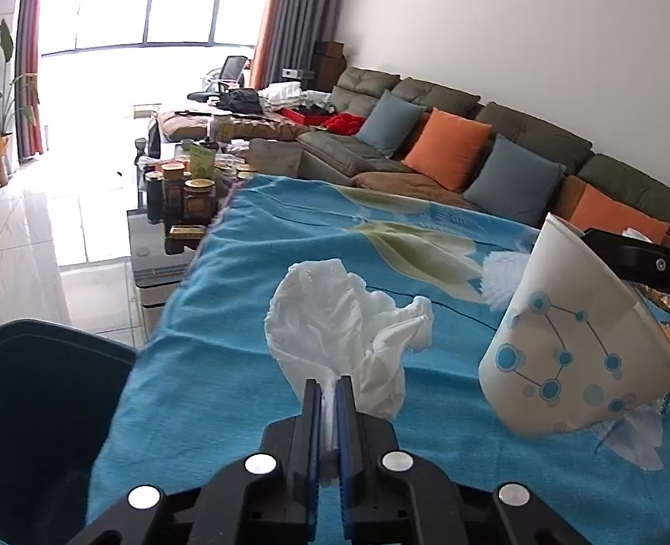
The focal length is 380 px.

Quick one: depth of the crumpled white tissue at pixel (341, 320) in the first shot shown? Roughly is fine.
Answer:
Its depth is about 13 cm.
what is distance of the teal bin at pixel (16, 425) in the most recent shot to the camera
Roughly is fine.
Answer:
It's 24 cm away.
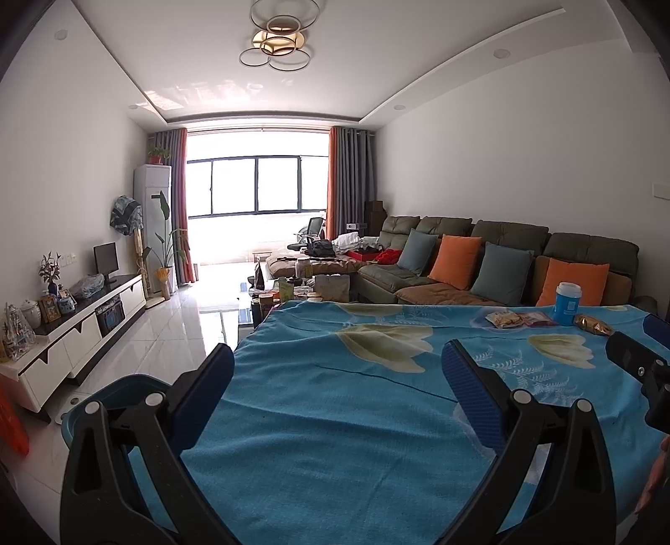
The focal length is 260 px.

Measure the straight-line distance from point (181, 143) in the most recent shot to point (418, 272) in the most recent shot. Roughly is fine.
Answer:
~363 cm
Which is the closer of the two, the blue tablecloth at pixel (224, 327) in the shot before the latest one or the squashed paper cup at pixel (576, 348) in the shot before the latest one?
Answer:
That would be the squashed paper cup.
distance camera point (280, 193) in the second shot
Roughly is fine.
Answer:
That's 446 cm.
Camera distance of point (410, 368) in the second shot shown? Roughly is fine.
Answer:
Somewhere near 28 cm.
